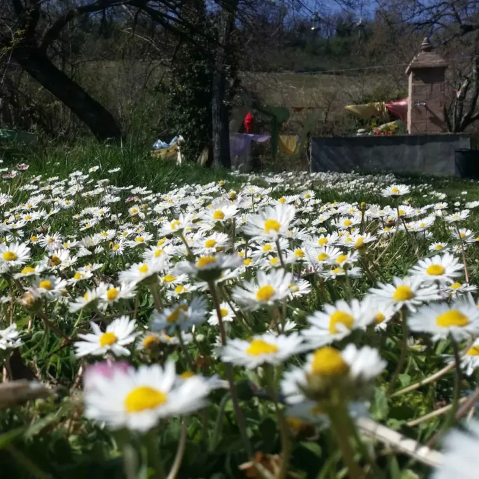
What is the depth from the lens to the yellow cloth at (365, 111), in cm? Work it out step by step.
Opposite edges: (345, 109), (385, 105)
Real size parallel to the image plane ≈ 29.9 cm
Size in pixels = √((385 − 345)² + (109 − 105)²) = 40 px
Focal length ≈ 580 px
Distance from the camera = focal length × real size ÷ size in pixels = 580 × 29.9 ÷ 40 = 433.6 cm
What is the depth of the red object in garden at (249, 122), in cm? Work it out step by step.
Opposite edges: (250, 111), (245, 133)
Real size parallel to the image plane ≈ 14.1 cm
Size in pixels = √((250 − 245)² + (133 − 111)²) = 23 px
Distance from the camera = focal length × real size ÷ size in pixels = 580 × 14.1 ÷ 23 = 355.6 cm
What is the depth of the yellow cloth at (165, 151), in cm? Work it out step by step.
Opposite edges: (151, 155), (178, 146)
Real size parallel to the image plane ≈ 13.7 cm
Size in pixels = √((178 − 151)² + (155 − 146)²) = 28 px
Distance from the camera = focal length × real size ÷ size in pixels = 580 × 13.7 ÷ 28 = 283.8 cm
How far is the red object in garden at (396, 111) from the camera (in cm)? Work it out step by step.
Opposite edges: (403, 98), (403, 121)
Real size parallel to the image plane ≈ 16.8 cm
Size in pixels = 121 − 98 = 23 px
Distance from the camera = focal length × real size ÷ size in pixels = 580 × 16.8 ÷ 23 = 423.7 cm
